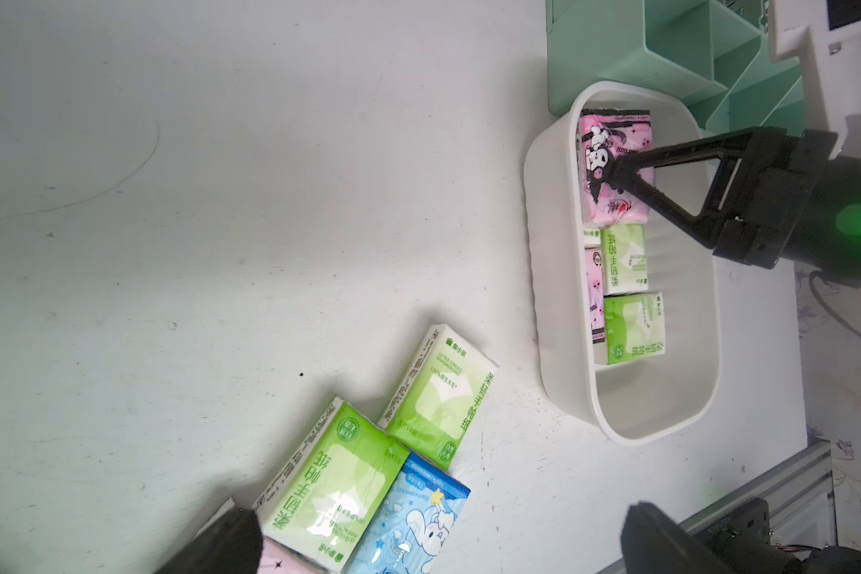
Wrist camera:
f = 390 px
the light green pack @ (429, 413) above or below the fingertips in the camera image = above
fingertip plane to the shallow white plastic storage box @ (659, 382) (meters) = 0.218
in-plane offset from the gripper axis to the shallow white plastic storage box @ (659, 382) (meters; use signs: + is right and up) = [0.195, -0.127]
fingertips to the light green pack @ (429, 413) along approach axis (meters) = 0.125
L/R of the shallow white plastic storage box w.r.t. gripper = right
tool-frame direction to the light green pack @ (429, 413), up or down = down
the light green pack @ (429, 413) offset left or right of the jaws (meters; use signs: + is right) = -0.009
